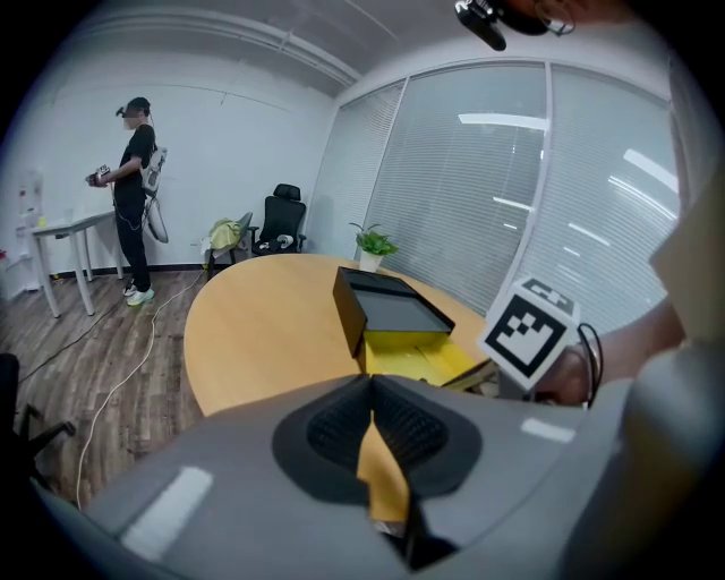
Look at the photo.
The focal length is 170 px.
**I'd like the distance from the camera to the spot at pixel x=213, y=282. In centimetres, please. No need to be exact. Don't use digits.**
Thirty-three centimetres

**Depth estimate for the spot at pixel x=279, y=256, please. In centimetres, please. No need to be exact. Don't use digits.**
Sixty-five centimetres

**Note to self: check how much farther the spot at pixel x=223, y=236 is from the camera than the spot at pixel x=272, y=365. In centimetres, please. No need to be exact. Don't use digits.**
One hundred nine centimetres

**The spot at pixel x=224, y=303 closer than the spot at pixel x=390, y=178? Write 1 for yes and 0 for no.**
1

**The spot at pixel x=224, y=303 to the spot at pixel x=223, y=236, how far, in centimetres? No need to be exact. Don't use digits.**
One hundred fifty-five centimetres

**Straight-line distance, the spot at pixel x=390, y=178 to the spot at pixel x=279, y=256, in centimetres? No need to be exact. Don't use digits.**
Ninety-nine centimetres

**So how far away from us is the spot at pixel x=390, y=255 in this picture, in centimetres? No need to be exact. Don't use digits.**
One hundred eighteen centimetres

